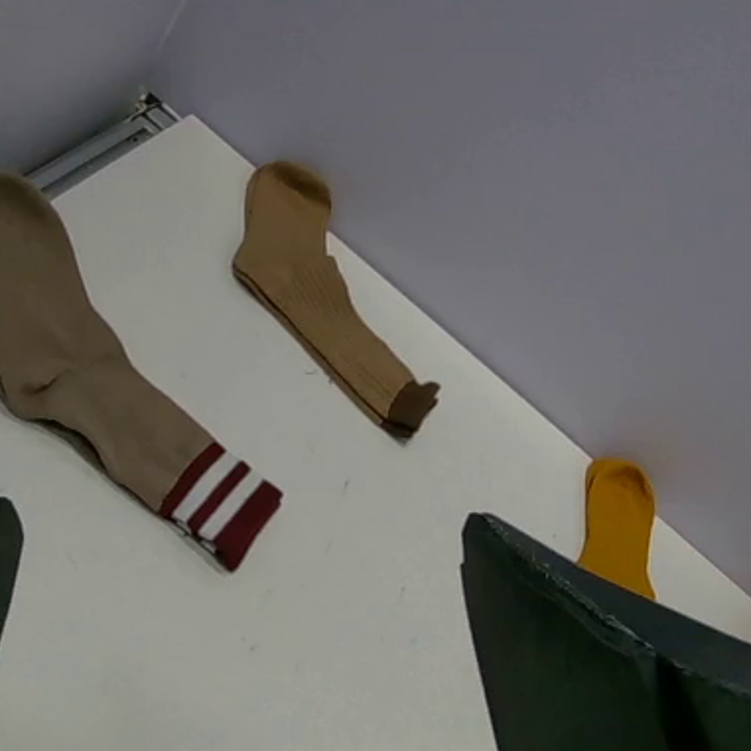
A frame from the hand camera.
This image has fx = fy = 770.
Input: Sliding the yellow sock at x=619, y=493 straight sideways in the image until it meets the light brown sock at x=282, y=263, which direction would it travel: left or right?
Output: Left.
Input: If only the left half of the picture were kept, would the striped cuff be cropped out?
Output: No.
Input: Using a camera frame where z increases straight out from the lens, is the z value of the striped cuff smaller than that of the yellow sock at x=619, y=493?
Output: Yes.
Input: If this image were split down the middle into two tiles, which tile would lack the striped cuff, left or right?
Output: Right.
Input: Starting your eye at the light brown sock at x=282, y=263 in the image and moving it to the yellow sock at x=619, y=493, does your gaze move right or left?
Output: Right.
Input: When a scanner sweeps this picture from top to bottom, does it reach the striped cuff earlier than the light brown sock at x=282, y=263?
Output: No.
